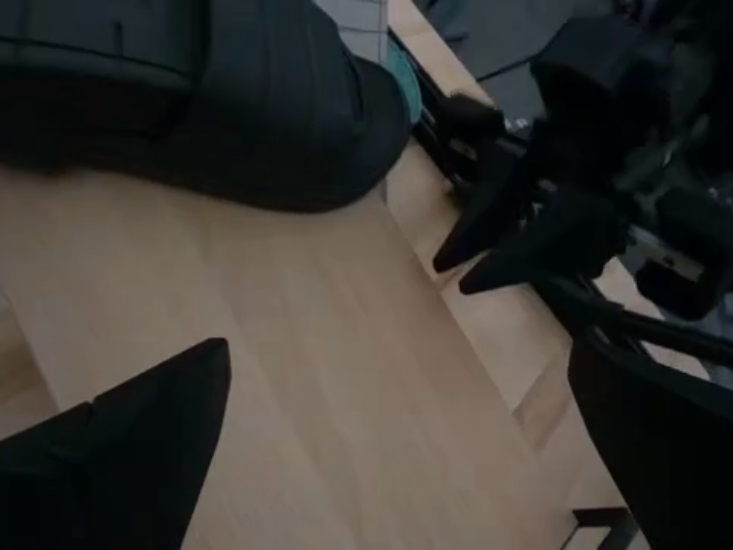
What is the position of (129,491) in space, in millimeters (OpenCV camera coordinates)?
(-33, 30, 68)

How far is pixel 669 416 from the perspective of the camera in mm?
77

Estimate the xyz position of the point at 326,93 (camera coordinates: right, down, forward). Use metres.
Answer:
(-0.018, -0.082, 0.223)

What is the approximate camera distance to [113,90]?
0.176 metres

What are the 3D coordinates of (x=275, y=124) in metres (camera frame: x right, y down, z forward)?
(-0.039, -0.064, 0.210)

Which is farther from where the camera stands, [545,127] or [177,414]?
[545,127]

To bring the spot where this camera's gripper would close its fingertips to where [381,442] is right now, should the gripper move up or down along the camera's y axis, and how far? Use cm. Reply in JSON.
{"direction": "down", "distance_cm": 5.8}

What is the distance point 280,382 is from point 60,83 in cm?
14.1

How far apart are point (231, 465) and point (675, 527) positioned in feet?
0.519

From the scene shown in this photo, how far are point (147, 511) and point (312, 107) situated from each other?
0.182m

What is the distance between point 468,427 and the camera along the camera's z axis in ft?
0.846

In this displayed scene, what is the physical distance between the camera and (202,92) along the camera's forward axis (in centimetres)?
18.7

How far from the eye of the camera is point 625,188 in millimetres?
238

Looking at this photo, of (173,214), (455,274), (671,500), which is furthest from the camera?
(455,274)

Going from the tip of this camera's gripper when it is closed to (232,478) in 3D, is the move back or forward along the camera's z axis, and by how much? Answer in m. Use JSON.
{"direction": "forward", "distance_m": 0.082}

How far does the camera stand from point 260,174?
0.229m

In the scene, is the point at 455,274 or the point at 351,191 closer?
the point at 351,191

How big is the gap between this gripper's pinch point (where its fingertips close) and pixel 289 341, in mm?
123

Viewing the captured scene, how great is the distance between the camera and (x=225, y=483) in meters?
0.189

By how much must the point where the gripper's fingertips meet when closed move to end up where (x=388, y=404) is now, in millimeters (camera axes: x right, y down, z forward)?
(3, 43, 131)

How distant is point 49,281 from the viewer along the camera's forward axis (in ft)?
0.618

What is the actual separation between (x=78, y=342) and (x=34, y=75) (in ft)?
0.313

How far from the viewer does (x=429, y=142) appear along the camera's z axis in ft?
1.793

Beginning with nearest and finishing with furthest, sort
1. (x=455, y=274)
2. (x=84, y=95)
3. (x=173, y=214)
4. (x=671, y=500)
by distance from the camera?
(x=671, y=500), (x=84, y=95), (x=173, y=214), (x=455, y=274)

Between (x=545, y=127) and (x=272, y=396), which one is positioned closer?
(x=272, y=396)

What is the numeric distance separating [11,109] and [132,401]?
15.7cm

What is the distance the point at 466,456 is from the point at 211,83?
0.683 ft
